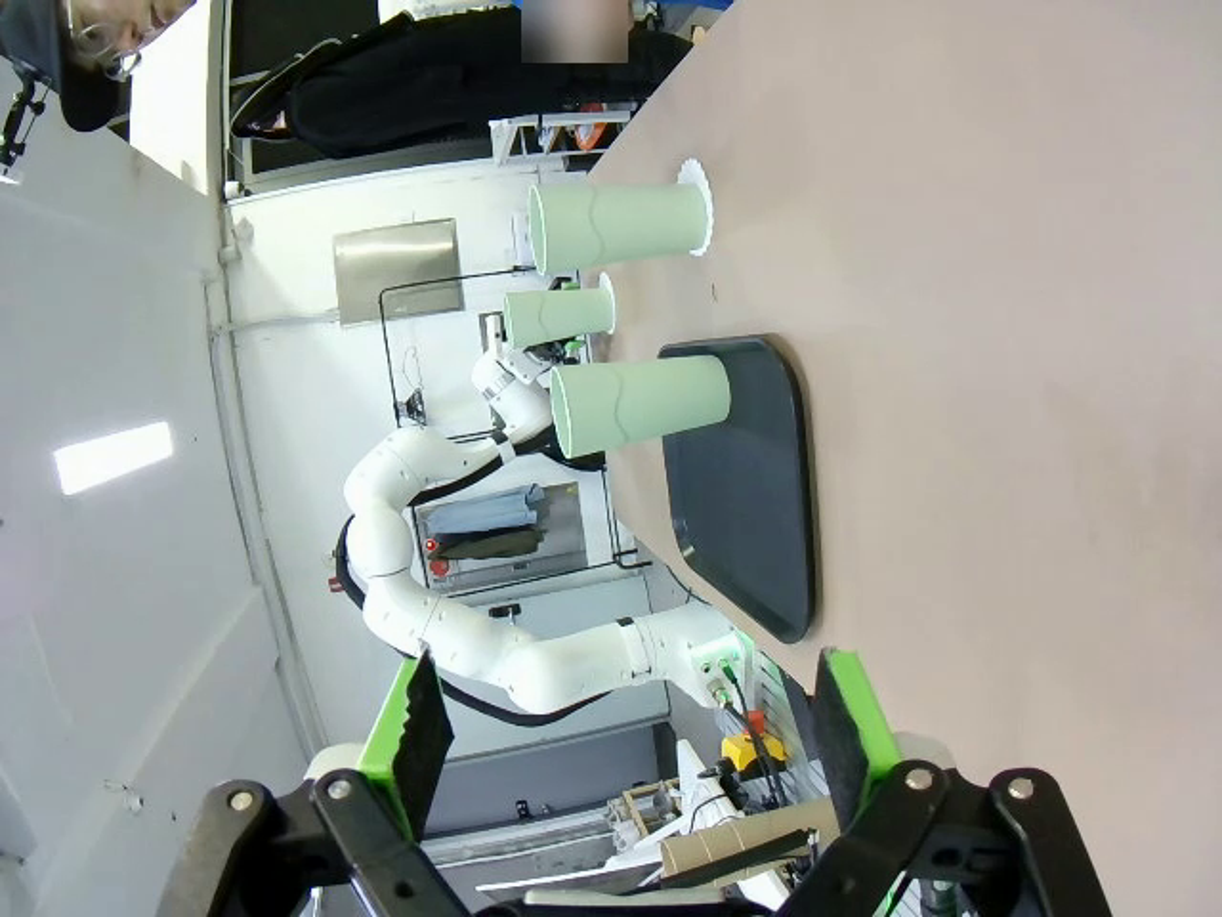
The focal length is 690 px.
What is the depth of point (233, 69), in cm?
341.7
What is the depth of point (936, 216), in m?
0.328
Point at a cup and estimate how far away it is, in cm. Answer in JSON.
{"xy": [608, 405], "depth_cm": 60.4}
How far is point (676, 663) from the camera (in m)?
1.088
